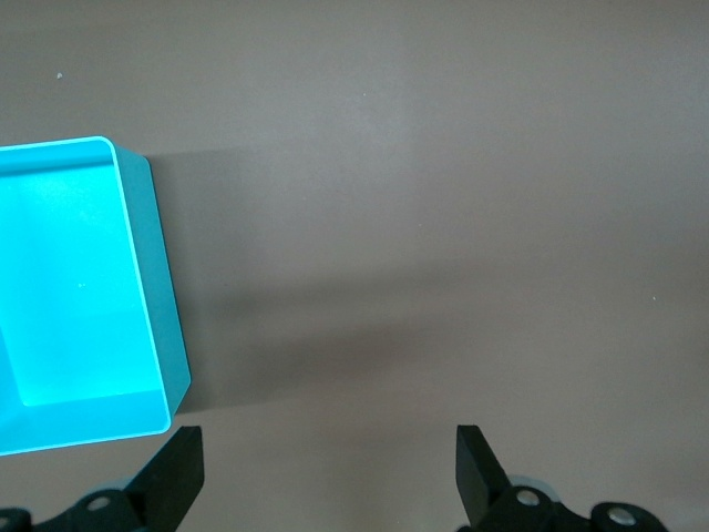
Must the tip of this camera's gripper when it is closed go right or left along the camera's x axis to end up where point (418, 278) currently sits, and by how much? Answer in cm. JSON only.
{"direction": "right", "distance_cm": 8.8}

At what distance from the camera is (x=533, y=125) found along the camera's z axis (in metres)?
0.521

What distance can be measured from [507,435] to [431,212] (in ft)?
1.108

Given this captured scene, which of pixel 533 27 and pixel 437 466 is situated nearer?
pixel 533 27

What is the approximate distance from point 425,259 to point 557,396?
277mm

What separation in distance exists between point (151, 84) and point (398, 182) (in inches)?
12.06

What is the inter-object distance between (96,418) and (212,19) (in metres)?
0.485

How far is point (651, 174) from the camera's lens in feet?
1.778

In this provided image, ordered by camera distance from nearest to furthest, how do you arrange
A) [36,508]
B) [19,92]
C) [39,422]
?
1. [19,92]
2. [39,422]
3. [36,508]

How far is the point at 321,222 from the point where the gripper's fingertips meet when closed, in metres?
0.387

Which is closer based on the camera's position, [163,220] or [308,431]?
[163,220]

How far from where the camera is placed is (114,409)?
52.8 cm

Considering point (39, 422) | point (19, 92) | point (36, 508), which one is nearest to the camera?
point (19, 92)

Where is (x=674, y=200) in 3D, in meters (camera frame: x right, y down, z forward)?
(0.409, -0.092, 0.551)

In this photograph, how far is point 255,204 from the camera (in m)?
0.521

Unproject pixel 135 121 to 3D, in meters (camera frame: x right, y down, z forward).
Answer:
(-0.257, -0.173, 0.493)

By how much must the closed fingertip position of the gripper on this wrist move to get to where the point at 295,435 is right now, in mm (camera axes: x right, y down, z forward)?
(-76, 163, 423)

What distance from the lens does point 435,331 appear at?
569 mm

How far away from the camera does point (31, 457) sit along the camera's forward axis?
1.875 ft

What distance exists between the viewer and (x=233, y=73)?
489mm

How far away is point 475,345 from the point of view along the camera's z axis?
57.6 cm

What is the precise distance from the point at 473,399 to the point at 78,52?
2.113ft

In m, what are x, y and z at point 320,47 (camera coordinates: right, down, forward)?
(-0.043, -0.256, 0.488)

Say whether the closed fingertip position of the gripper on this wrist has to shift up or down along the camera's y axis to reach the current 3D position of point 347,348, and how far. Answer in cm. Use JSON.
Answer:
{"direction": "down", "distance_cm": 4.0}

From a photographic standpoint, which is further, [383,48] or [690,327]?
[690,327]

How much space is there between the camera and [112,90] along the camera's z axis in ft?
1.591

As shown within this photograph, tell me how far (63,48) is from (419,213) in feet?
1.457
